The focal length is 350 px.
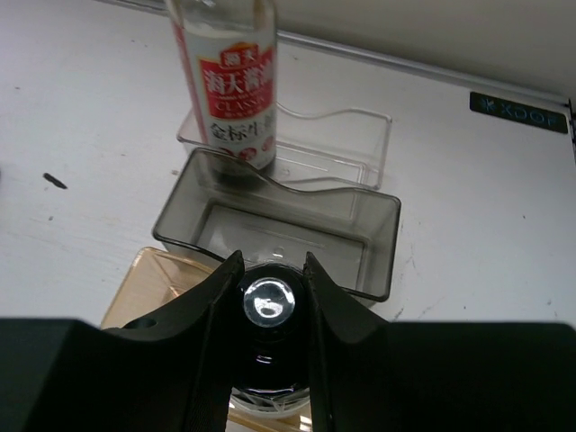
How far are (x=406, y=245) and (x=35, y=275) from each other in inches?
12.20

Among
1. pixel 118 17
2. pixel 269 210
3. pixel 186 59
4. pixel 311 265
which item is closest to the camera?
pixel 311 265

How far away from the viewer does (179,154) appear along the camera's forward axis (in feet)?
1.13

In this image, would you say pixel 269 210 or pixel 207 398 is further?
pixel 269 210

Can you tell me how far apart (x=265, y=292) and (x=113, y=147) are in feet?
0.98

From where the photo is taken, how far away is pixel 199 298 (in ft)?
0.31

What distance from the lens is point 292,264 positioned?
11.72 inches

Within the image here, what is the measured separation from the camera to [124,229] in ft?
0.99

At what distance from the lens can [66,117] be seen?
357mm

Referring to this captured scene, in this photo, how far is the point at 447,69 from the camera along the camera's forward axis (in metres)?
0.45

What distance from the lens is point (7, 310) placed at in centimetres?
26.5

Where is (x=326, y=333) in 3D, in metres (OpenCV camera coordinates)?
(0.007, 0.022, 0.069)

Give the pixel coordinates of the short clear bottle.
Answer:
(267,301)

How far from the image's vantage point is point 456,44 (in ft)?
1.42

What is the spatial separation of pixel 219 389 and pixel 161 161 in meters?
0.29

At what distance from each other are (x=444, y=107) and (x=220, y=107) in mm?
281

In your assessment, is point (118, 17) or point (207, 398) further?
point (118, 17)

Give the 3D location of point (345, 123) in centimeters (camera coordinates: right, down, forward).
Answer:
(6.1, -10.4, 37.6)

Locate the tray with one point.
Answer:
(380, 244)
